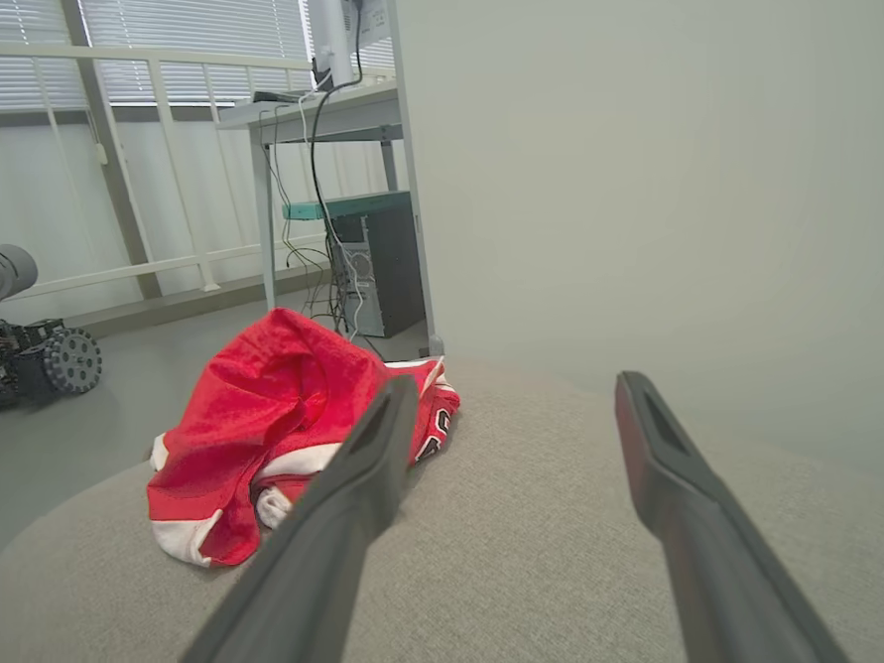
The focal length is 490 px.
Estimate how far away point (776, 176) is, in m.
0.564
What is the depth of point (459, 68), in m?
0.824
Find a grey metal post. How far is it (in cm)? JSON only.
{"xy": [115, 183], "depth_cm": 176.5}
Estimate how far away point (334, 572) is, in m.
0.065
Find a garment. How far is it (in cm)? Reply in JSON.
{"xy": [287, 388], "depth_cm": 37.7}
